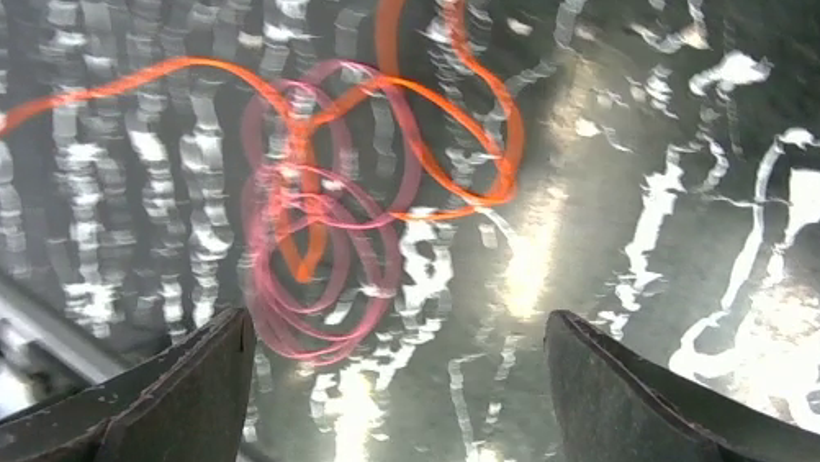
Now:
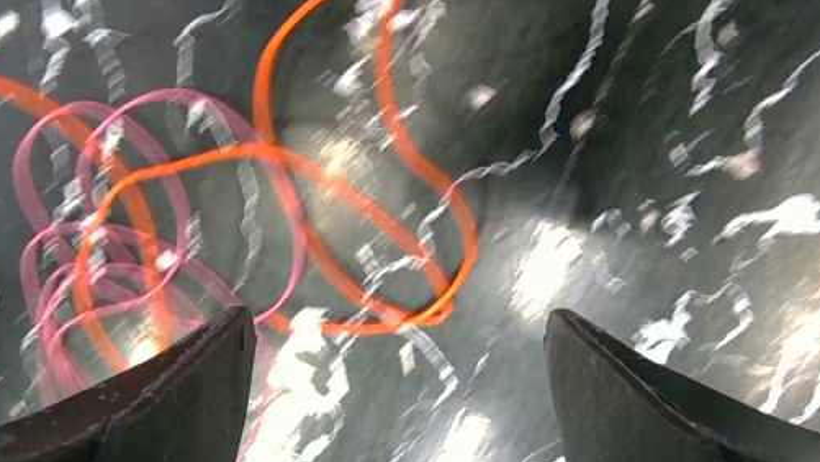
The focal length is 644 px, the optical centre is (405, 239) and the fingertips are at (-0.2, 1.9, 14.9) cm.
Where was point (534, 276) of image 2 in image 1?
[568, 152]
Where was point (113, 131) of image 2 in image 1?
[303, 99]
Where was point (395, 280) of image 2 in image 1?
[477, 174]
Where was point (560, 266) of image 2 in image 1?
[585, 140]
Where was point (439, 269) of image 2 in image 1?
[505, 159]
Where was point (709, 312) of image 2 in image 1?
[694, 162]
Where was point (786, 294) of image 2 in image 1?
[748, 135]
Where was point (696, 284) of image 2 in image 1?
[680, 138]
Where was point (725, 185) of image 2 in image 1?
[685, 58]
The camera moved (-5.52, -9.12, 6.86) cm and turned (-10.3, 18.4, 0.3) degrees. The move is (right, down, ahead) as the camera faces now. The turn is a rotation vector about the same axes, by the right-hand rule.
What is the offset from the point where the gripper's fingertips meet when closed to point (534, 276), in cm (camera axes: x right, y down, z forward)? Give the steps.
Match in image 1: (568, 152)
Lens distortion: small
Corrected for the turn = (568, 152) rotated by (10.3, -18.4, -0.3) degrees = (359, 33)
Disparity in y = 33 - 276 = -243 px
Pixels from centre = 33 - 239 = -206 px
Depth = (focal length * move down - pixels from centre * move ahead) / disparity = (644 * (-9.12) - (-206) * 6.86) / (-243) = (-5873.28 - (-1413.16)) / (-243) = -4460.12 / (-243) = 18.4 cm
Right of the camera = (x - centre x) * depth / focal length = (534 - 405) * 18.4 / 644 = 3.7 cm
Down from the camera = (y - centre y) * depth / focal length = (276 - 239) * 18.4 / 644 = 1.1 cm
From the fingertips = (right, down, depth) - fingertips = (3.7, 1.1, 18.4) - (-0.2, 1.9, 14.9) = (3.9, -0.8, 3.5) cm
Between the fingers? no
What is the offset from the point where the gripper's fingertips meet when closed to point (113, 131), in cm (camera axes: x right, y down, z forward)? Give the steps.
Match in image 1: (303, 99)
Lens distortion: small
Corrected for the turn = (303, 99) rotated by (10.3, -18.4, -0.3) degrees = (55, -53)
Disparity in y = -53 - 131 = -184 px
Pixels from centre = -53 - 239 = -292 px
Depth = (focal length * move down - pixels from centre * move ahead) / disparity = (644 * (-9.12) - (-292) * 6.86) / (-184) = (-5873.28 - (-2003.12)) / (-184) = -3870.16 / (-184) = 21.0 cm
Right of the camera = (x - centre x) * depth / focal length = (113 - 405) * 21.0 / 644 = -9.5 cm
Down from the camera = (y - centre y) * depth / focal length = (131 - 239) * 21.0 / 644 = -3.5 cm
From the fingertips = (right, down, depth) - fingertips = (-9.5, -3.5, 21.0) - (-0.2, 1.9, 14.9) = (-9.3, -5.4, 6.1) cm
Between the fingers? no
